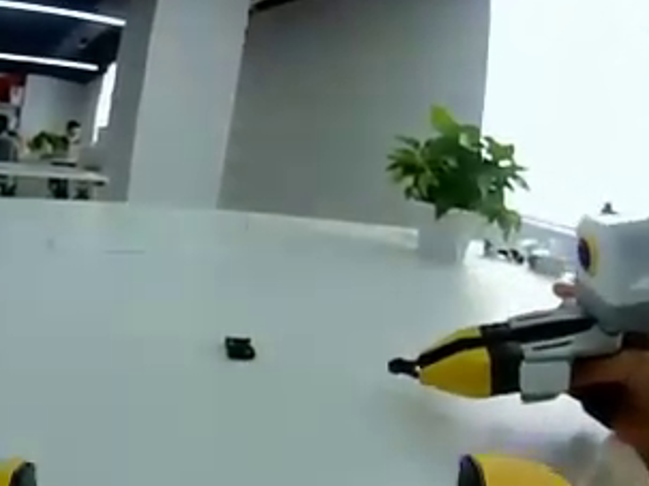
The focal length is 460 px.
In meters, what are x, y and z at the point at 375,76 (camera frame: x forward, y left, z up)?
(3.079, -0.402, 1.183)

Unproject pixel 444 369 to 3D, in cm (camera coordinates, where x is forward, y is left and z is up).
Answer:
(26.4, -7.6, -7.6)

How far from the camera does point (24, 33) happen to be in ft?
13.05

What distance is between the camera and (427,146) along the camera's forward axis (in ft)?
3.70

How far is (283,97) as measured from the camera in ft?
12.10

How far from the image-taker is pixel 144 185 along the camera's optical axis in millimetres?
3194

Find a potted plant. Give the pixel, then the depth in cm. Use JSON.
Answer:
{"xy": [455, 178], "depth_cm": 107.1}

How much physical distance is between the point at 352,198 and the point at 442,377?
297.9cm

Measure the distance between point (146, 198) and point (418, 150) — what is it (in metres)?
2.61

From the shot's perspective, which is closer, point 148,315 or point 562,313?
point 562,313

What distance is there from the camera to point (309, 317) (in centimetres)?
43.8

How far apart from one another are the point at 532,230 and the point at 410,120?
3.512ft

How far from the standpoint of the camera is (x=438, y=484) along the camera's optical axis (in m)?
0.20

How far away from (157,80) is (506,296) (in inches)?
123.02

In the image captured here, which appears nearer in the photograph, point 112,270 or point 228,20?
point 112,270

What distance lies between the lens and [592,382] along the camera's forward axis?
0.23 meters

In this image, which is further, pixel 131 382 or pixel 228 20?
pixel 228 20

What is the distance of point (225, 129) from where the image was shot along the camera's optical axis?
3.69 metres
